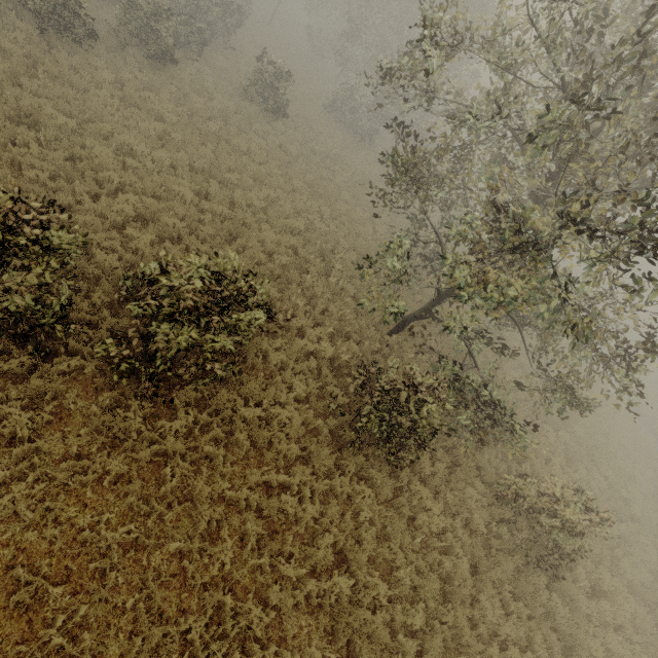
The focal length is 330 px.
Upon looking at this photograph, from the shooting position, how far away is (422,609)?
7.26 meters

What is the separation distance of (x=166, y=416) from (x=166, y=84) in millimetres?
15009

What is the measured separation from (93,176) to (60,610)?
395 inches

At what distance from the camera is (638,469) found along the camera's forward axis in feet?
56.1

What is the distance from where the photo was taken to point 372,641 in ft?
20.0

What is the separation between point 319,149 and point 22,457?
20696 millimetres

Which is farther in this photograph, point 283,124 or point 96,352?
point 283,124

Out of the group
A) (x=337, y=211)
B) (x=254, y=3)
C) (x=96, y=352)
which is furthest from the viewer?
(x=254, y=3)

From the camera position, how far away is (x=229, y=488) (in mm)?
6637

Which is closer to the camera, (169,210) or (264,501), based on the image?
(264,501)

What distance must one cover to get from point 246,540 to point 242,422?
2353 millimetres

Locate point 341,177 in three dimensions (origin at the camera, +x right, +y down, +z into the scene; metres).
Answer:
(0.76, -8.99, 19.50)

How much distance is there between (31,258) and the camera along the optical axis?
5.05 metres

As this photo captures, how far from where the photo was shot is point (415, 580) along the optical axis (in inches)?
291

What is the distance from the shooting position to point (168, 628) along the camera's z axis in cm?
469

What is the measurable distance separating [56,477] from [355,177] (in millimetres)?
20963

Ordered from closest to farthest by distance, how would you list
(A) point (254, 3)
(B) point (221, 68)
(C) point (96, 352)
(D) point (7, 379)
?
1. (D) point (7, 379)
2. (C) point (96, 352)
3. (B) point (221, 68)
4. (A) point (254, 3)

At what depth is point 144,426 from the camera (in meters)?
5.88

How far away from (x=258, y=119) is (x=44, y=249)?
656 inches

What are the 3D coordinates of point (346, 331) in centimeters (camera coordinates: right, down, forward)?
(61, 9, 1107)

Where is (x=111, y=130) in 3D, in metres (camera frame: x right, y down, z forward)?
(-7.11, -6.50, 10.75)

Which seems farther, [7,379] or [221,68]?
[221,68]

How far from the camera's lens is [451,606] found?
748 centimetres
